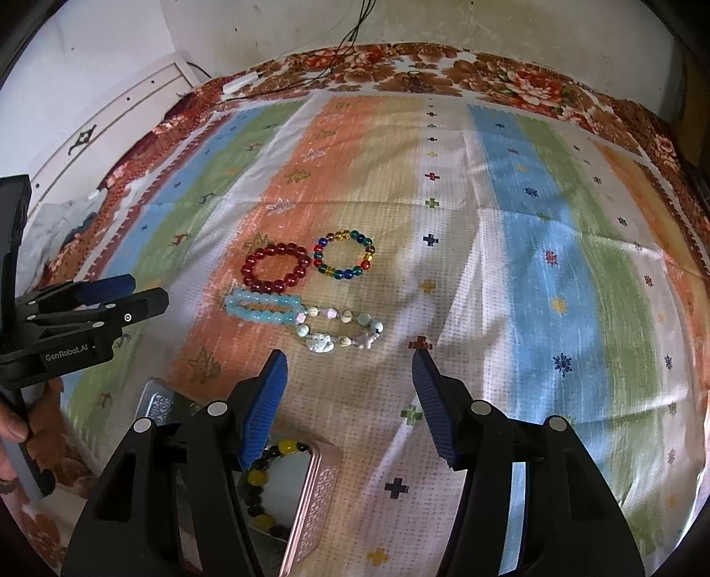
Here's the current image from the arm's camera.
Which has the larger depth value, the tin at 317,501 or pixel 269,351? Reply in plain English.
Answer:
Pixel 269,351 is further.
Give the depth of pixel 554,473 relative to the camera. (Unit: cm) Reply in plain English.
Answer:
It's 4.5 cm away.
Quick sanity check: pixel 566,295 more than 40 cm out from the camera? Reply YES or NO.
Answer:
NO
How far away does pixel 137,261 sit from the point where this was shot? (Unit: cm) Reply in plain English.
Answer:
About 32.3 cm from the camera.
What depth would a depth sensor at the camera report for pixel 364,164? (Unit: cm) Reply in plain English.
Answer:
About 36.2 cm.
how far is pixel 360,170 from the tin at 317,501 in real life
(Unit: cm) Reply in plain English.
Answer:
Somewhere around 37.3 cm.
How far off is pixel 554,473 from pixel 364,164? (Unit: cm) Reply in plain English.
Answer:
Somewhere around 39.3 cm.
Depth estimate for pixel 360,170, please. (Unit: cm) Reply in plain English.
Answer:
Close to 35.6 cm.
